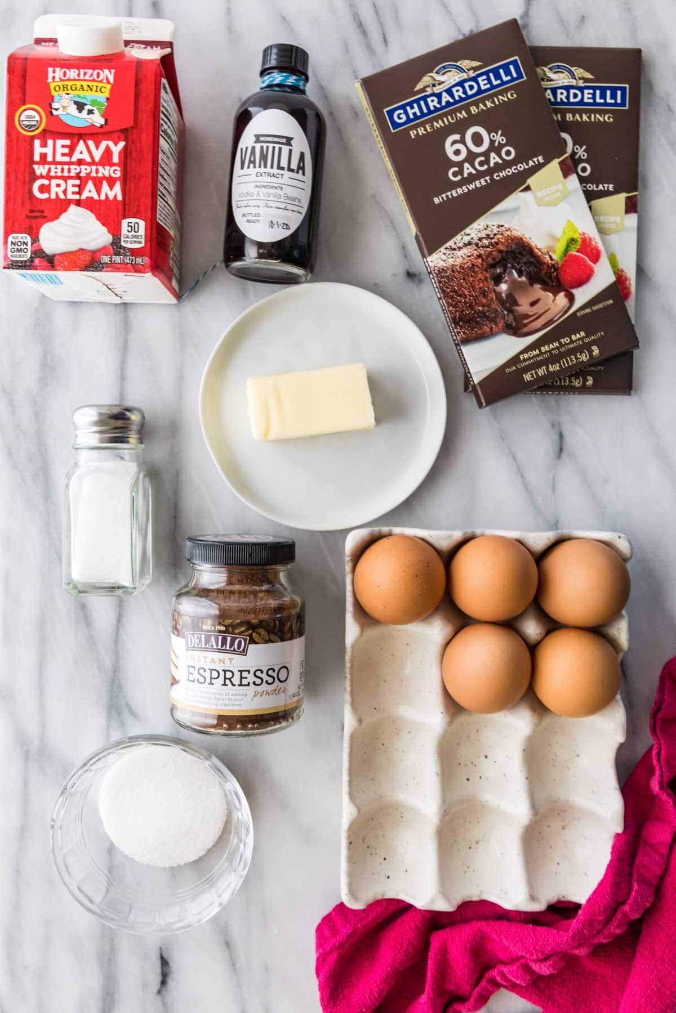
the ceramic egg carton at pixel <469, 765> ↔ the white round plate at pixel <339, 456> distance: 0.162 m
depth to the small glass bowl at pixel <130, 877>: 0.499 m
distance camera to the glass vanilla extract bottle at pixel <276, 175>: 0.457 m
the white round plate at pixel <339, 456> camera depth: 0.494 m
the ceramic egg carton at pixel <469, 765> depth: 0.475 m
direct distance the small glass bowl at pixel <130, 877>–the glass vanilla extract bottle at pixel <276, 175>: 0.350 m
point <51, 229> distance from lens: 0.440 m
